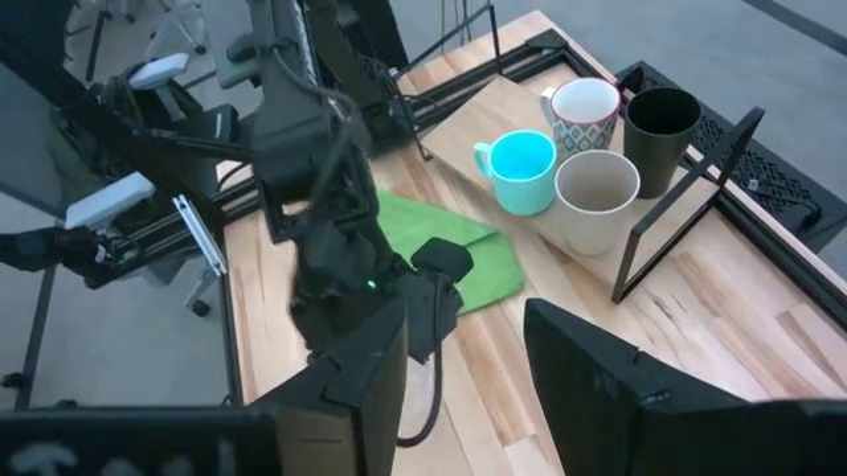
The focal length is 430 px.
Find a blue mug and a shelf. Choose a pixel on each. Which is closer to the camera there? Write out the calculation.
Blue mug: at (520, 167), depth: about 58.8 cm
Shelf: at (492, 113), depth: about 73.3 cm
Depths: 58.8 < 73.3
Answer: blue mug
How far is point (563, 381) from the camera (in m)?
0.082
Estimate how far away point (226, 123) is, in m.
1.496
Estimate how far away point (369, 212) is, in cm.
31.7
